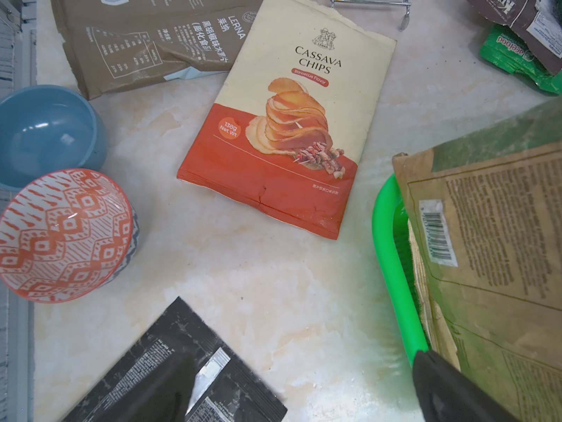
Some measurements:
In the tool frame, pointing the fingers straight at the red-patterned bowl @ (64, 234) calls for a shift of 23.5 cm left and 2.9 cm down.
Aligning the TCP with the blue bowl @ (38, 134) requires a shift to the left.
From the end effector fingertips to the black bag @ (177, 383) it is 4.3 cm.
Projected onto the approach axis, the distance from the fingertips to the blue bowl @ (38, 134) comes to 21.5 cm.
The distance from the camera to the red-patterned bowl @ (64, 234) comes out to 23.8 cm.
